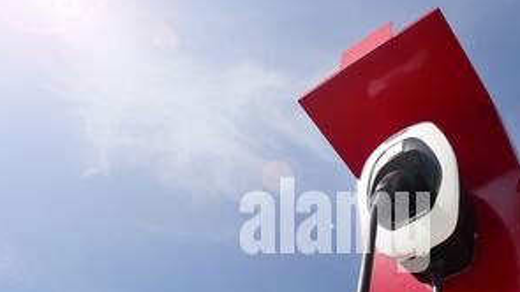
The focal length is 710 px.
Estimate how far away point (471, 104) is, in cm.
185.8
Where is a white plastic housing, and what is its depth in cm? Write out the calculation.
Position in the image: (438, 211)
Endpoints: (408, 259), (420, 124)
Size in the image = √((420 - 408)² + (259 - 124)²) = 136 px
Physical size ≈ 30.9 cm
Distance = focal length × physical size / size in the image = 710 × 30.9 / 136 = 161.3 cm
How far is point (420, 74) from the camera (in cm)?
186.3
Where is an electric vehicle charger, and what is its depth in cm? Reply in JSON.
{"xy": [420, 245], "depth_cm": 161.6}
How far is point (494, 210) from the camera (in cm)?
176.9
